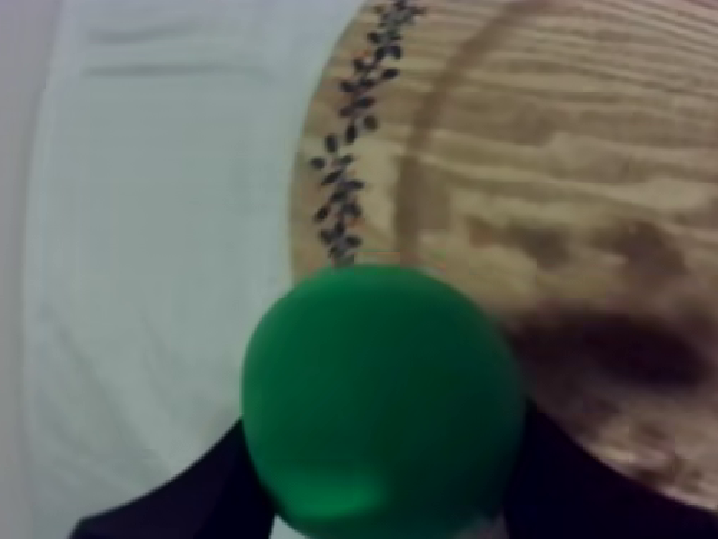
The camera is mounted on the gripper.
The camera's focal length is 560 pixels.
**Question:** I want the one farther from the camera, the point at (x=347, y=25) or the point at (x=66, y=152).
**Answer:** point at (x=66, y=152)

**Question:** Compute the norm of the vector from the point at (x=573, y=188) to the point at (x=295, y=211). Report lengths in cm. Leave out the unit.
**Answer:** 14.1

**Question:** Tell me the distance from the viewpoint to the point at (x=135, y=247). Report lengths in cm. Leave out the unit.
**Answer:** 34.7

